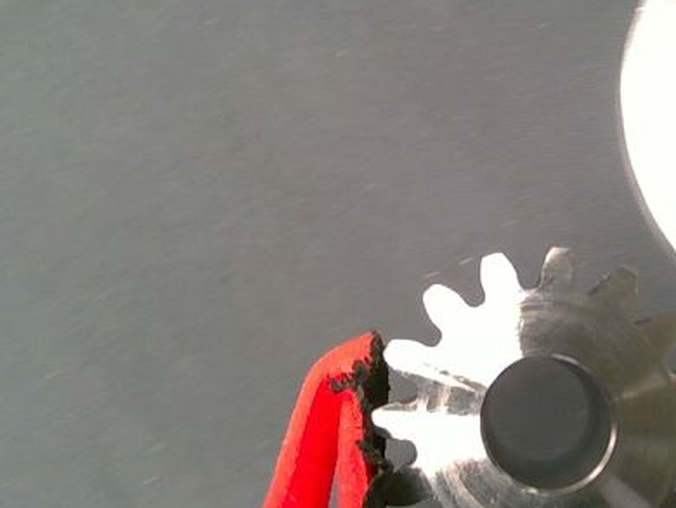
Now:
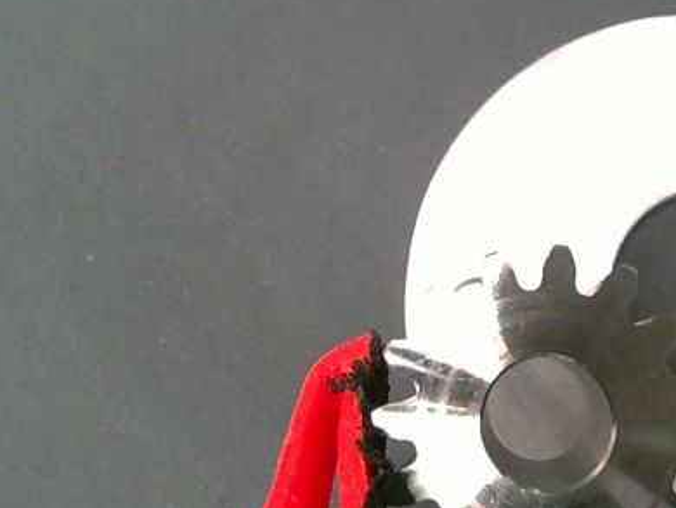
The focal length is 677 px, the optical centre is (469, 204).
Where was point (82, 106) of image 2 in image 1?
out of view
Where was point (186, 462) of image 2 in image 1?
[422, 214]
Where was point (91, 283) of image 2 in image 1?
[338, 68]
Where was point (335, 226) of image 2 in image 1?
[550, 33]
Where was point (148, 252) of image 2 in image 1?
[387, 45]
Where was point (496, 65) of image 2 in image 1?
out of view
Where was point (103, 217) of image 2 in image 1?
[348, 16]
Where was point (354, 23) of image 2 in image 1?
out of view
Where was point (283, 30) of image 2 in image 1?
out of view
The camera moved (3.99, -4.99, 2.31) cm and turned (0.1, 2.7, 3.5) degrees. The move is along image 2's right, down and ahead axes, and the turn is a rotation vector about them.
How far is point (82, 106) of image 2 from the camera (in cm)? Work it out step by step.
In image 1: out of view, so can't triangulate
Depth ≈ 15.9 cm
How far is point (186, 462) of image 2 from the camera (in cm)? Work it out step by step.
In image 1: (422, 214)
Lens distortion: small
Without the rotation = (422, 214) rotated by (-0.1, -2.7, -3.5) degrees = (391, 219)
Parallax in y = 219 - 462 = -243 px
Pixels from centre = 219 - 204 = 15 px
Depth = (focal length · move down - pixels from centre · move ahead) / parallax = (677 · (-4.99) - 15 · 2.31) / (-243) = (-3378.23 - 34.65) / (-243) = -3412.88 / (-243) = 14.0 cm
